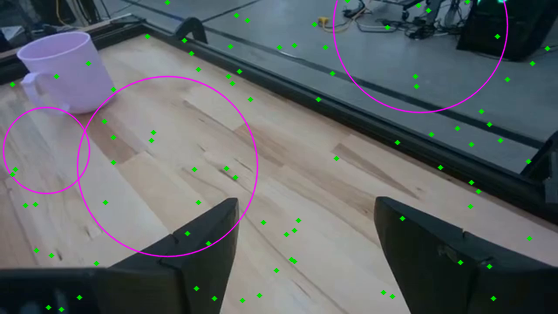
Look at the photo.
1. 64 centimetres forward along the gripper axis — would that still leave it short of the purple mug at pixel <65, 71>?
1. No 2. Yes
1
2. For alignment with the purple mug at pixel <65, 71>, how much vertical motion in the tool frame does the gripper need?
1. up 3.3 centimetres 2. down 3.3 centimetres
1
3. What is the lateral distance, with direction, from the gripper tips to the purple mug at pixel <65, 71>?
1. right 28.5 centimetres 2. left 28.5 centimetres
2
